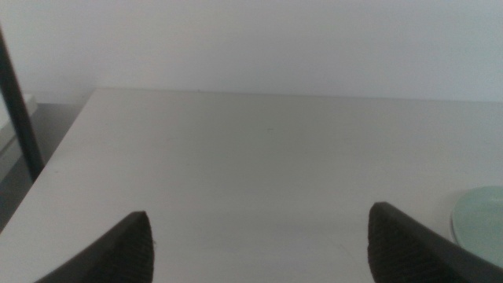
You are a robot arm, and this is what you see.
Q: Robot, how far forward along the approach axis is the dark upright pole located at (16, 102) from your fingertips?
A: 29.3 cm.
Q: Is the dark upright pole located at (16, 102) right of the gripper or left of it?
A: Left.
